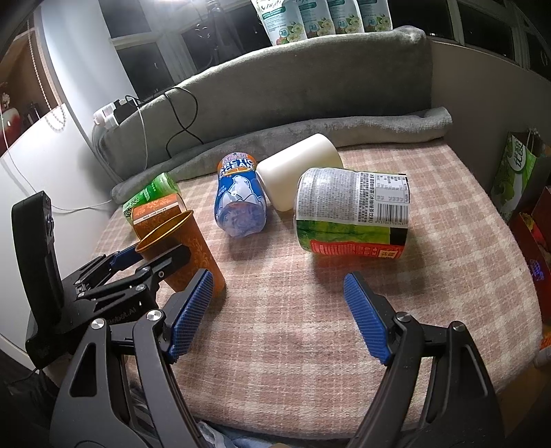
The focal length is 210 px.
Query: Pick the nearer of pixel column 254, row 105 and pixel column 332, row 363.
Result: pixel column 332, row 363
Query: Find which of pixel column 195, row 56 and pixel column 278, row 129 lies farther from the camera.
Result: pixel column 195, row 56
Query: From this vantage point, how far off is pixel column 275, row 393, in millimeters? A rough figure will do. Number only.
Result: 132
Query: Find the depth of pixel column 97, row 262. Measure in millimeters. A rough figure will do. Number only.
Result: 165
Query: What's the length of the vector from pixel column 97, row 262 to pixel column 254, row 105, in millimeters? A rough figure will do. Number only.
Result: 350
